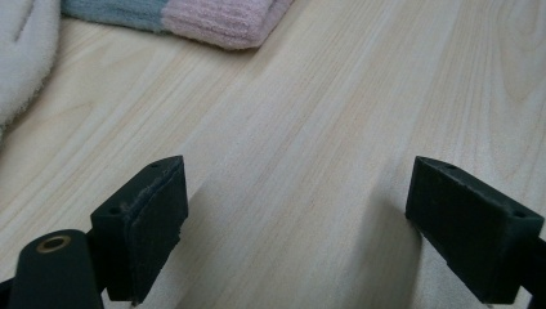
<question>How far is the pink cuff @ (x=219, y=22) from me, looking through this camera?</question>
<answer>I'd say 12.5 cm.</answer>
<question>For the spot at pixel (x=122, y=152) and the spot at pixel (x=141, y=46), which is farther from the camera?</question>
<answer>I think the spot at pixel (x=141, y=46).</answer>
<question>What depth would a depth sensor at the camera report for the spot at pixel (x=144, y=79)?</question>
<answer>Roughly 13.2 cm from the viewpoint.</answer>
